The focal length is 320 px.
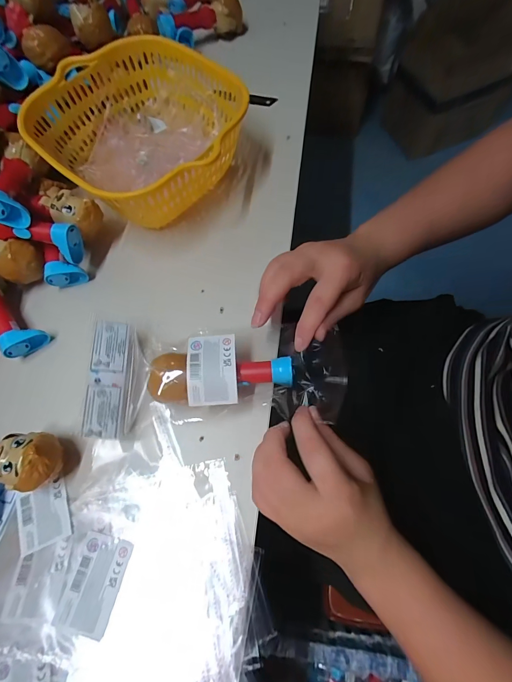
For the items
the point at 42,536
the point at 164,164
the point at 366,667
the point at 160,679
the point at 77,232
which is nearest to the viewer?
the point at 160,679

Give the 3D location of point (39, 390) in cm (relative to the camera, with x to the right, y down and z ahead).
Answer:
(-20.7, 4.7, 30.2)

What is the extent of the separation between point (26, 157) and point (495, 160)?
476mm

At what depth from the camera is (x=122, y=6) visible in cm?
46.4

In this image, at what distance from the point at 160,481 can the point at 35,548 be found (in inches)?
4.12

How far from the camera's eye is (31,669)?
0.710 feet

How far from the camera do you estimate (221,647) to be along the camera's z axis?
218 mm

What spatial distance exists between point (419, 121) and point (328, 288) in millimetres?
1464

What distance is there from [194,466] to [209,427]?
0.034m

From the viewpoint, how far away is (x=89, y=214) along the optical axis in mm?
310

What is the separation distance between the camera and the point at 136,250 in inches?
13.06

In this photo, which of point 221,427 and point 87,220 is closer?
point 221,427

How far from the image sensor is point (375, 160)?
52.11 inches

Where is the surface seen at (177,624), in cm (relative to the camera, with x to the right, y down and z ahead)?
(-5.5, 20.1, 22.4)

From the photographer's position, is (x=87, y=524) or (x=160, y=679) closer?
(x=160, y=679)

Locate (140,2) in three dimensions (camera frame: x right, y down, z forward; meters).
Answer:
(-0.168, -0.495, 0.461)

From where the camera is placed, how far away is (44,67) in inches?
14.04

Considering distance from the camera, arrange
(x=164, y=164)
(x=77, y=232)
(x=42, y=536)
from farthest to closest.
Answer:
(x=164, y=164)
(x=77, y=232)
(x=42, y=536)

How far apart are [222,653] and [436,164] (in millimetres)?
1780

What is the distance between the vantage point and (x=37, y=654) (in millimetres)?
219

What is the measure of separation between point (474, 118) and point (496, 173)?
1444 millimetres

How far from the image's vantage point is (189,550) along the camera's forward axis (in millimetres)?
244

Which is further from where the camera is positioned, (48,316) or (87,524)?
(48,316)
